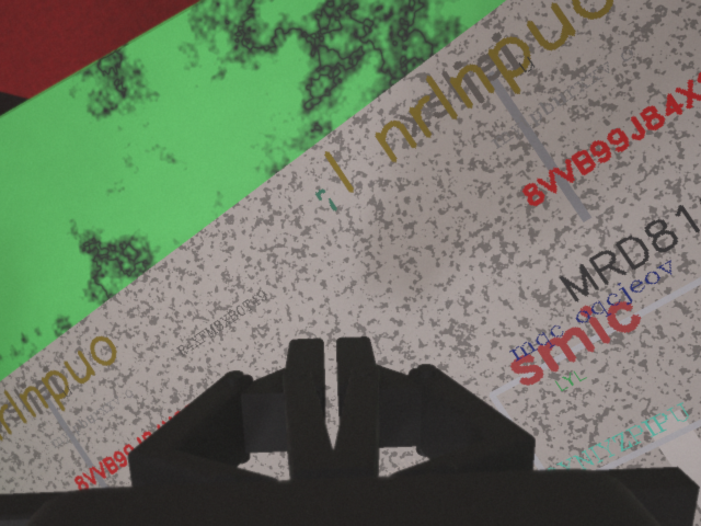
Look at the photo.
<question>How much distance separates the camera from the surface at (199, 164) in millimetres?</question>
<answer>166 millimeters</answer>
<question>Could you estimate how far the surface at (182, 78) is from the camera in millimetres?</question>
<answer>163 millimeters</answer>
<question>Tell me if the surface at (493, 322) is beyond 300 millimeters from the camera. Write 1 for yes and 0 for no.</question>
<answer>0</answer>
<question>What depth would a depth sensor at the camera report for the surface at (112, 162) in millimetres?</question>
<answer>172 millimeters</answer>
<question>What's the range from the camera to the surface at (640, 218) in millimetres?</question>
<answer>144 millimeters</answer>
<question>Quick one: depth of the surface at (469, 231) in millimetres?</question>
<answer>153 millimeters</answer>
